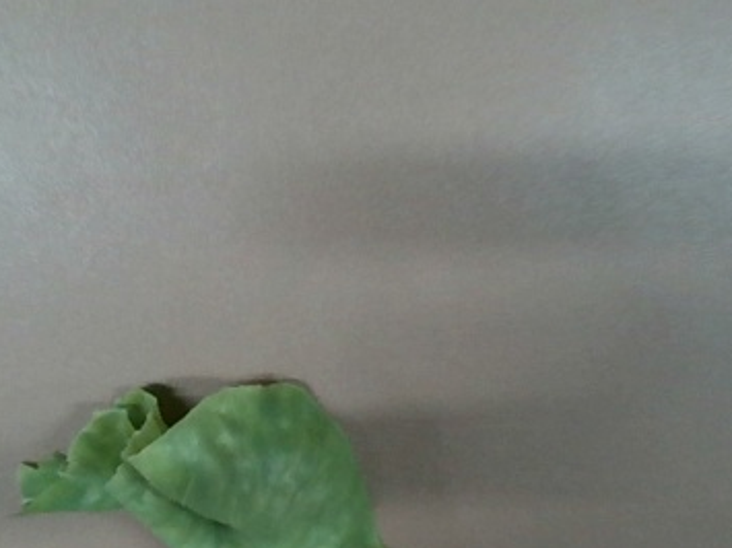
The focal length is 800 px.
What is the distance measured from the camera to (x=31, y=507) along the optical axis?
0.866 feet

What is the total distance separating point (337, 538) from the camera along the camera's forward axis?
0.847 feet

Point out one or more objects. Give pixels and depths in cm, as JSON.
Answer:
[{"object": "green lettuce", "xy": [242, 507], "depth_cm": 24.3}]

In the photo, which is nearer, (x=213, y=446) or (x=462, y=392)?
(x=213, y=446)

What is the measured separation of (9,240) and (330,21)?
0.125m

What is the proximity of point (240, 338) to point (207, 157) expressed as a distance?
0.061 meters

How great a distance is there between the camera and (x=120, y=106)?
0.256 metres

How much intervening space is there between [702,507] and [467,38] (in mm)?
190

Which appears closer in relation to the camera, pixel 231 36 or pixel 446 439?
pixel 231 36

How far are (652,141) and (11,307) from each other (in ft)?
0.726

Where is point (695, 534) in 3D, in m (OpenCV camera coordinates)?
(0.124, 0.098, 0.298)

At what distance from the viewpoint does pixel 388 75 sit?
26.5 cm

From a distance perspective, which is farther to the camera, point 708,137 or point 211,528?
point 708,137

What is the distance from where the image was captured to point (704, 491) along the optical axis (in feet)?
0.971

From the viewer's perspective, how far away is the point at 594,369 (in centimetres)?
28.5

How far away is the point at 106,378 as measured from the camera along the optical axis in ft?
0.871

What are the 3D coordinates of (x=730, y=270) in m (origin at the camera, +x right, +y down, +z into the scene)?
(0.127, 0.000, 0.287)

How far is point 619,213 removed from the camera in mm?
280
